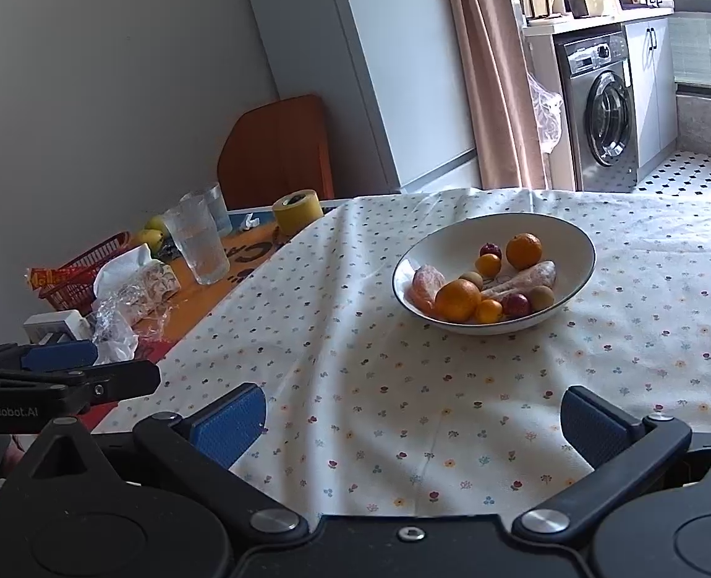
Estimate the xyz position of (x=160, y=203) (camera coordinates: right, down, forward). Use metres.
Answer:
(-0.650, -0.273, 1.414)

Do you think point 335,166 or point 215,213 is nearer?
point 215,213

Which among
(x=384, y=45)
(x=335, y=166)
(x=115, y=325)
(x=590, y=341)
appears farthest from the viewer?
(x=335, y=166)

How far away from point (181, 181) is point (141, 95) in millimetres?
321

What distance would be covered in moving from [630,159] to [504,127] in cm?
105.6

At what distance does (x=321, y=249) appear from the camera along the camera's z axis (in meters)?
0.673

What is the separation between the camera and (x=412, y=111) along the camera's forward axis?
120.6cm

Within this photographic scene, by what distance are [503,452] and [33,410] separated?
289 millimetres

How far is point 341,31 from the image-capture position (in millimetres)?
1081

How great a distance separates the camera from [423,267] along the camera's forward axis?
1.555 ft

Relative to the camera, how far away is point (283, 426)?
398 mm

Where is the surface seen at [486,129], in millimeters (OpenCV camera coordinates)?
(398, -497, 1330)

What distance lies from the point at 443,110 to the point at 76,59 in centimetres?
116.4

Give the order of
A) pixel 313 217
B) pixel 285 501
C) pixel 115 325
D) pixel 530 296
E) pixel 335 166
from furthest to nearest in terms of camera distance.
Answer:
1. pixel 335 166
2. pixel 313 217
3. pixel 115 325
4. pixel 530 296
5. pixel 285 501

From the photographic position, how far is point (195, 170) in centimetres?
145.3

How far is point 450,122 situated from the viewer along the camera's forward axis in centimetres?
129.3

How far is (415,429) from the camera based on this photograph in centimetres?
34.9

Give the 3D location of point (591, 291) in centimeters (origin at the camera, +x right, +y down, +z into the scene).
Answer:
(23.2, 0.3, 41.4)

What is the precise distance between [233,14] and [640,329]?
5.059ft

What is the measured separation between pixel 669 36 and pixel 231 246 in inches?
105.59

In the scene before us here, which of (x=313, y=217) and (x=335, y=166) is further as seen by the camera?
(x=335, y=166)

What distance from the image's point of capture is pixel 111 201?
1.309 meters

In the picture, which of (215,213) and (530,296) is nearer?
(530,296)
